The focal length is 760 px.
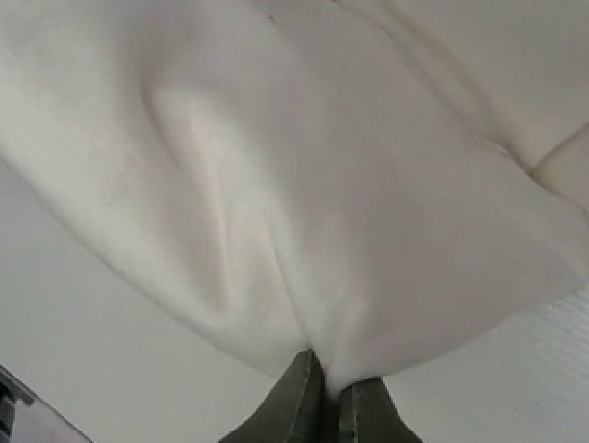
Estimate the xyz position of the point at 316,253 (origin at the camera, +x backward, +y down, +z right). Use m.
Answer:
(-0.139, 0.006, 0.004)

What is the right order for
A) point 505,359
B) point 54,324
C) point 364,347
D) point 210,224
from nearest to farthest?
point 364,347 < point 210,224 < point 505,359 < point 54,324

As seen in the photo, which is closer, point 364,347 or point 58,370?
point 364,347

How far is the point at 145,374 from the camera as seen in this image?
44.4cm

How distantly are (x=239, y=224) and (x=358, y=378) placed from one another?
39 mm

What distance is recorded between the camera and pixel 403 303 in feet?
0.469

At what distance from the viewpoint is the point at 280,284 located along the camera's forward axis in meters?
0.146

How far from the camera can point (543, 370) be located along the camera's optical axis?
30.2 cm

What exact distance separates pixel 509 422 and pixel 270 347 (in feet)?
0.651

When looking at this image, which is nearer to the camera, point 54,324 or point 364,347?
point 364,347

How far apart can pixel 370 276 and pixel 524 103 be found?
0.178 meters

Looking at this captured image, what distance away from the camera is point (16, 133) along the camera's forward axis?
173mm

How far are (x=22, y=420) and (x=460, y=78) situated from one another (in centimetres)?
38.4

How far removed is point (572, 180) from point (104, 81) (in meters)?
0.190

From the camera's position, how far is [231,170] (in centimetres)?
15.0

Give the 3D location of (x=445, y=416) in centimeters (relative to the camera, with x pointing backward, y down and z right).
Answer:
(-33.3, 8.9, 6.9)

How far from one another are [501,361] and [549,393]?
24 millimetres

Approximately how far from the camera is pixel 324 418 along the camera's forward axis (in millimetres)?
107

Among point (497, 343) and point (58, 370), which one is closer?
point (497, 343)

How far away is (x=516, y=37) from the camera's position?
0.948ft

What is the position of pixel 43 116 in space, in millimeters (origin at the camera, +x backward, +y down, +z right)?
(-169, -22, -53)

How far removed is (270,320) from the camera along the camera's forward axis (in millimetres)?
151

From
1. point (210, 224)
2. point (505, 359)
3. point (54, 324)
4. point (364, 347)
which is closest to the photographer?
point (364, 347)
